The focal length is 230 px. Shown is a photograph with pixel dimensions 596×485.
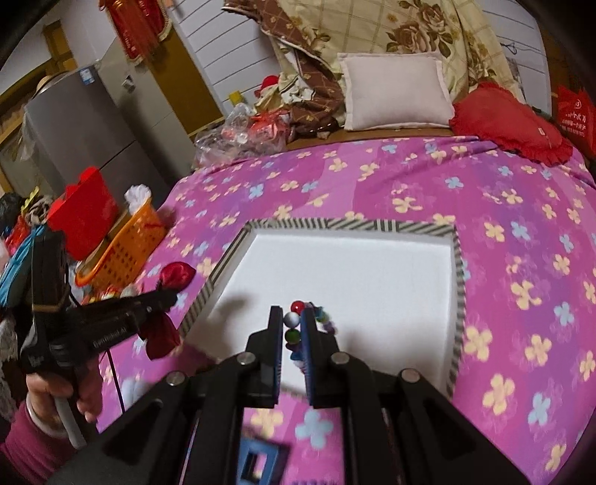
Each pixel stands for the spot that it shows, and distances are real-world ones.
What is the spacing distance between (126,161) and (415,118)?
1.457 metres

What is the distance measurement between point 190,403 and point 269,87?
108.0 cm

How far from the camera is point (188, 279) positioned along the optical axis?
0.232 metres

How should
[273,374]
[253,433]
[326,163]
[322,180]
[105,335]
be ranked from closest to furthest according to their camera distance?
[273,374]
[105,335]
[253,433]
[322,180]
[326,163]

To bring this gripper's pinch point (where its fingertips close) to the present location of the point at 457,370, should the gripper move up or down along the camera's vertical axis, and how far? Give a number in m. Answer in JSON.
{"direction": "down", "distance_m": 0.056}

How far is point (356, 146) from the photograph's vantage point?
0.513 metres

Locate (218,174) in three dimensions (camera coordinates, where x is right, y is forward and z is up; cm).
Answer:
(-24.9, 75.6, 29.0)

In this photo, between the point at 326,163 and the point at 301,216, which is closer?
the point at 301,216

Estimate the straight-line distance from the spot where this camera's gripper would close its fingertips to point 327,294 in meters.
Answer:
0.154

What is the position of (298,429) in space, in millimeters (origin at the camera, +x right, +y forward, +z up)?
(11, 180, -174)

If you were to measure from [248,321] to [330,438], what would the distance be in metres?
0.181

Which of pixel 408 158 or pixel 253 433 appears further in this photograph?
pixel 408 158

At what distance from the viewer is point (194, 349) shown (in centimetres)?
29.4

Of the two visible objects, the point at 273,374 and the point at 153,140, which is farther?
the point at 153,140

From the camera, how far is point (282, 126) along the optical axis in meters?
0.773

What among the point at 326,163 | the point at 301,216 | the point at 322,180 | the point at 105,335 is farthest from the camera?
the point at 326,163

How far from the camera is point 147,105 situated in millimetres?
1142

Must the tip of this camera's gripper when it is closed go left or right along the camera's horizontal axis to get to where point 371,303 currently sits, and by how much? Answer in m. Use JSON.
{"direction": "right", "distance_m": 0.095}

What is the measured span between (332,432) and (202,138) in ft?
3.132

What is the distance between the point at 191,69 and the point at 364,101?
956 mm

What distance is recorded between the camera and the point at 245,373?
7.3 centimetres

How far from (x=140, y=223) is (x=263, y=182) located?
1.133 ft

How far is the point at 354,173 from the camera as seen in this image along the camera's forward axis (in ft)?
1.424

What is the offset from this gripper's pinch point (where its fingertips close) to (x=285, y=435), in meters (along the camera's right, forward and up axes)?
(-0.003, 0.049, -0.146)

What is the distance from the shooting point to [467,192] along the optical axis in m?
0.288

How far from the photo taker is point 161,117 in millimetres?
1204

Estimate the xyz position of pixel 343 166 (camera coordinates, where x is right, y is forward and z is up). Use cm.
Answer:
(12.4, 46.9, 19.8)
